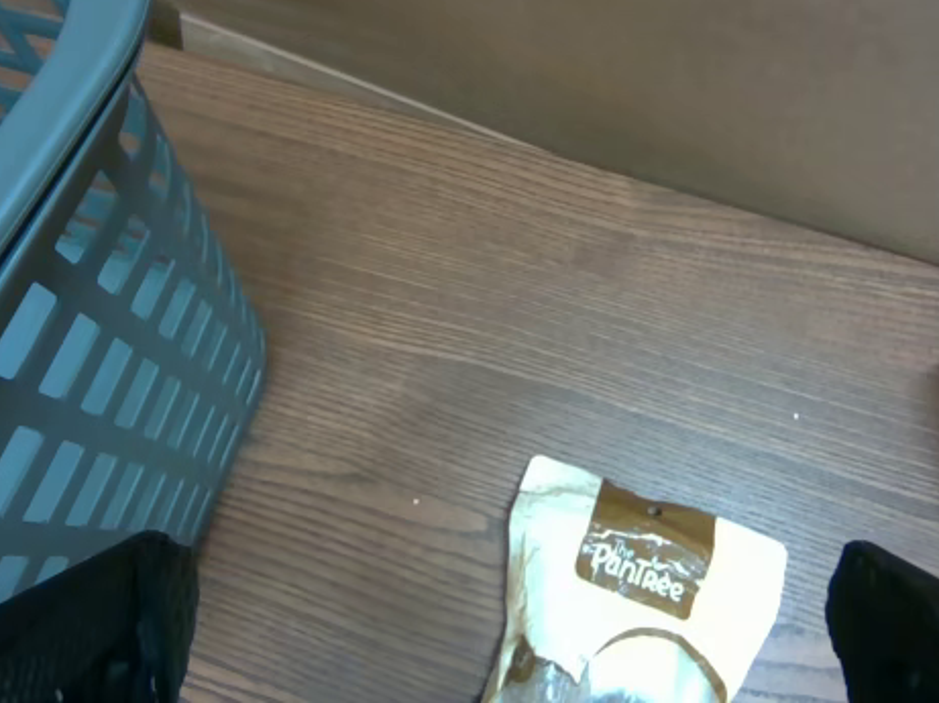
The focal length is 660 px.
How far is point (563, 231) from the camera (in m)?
0.46
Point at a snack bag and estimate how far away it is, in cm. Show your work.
Position in the image: (636, 602)
Endpoints: (505, 577), (777, 618)
Apparent size = sqrt((777 - 505)**2 + (618 - 577)**2) = 275 px
Actual size ~ 15.1 cm
Depth = focal length * actual size / apparent size = 660 * 15.1 / 275 = 36.2 cm
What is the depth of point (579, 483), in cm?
38.9
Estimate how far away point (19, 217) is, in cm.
13.6
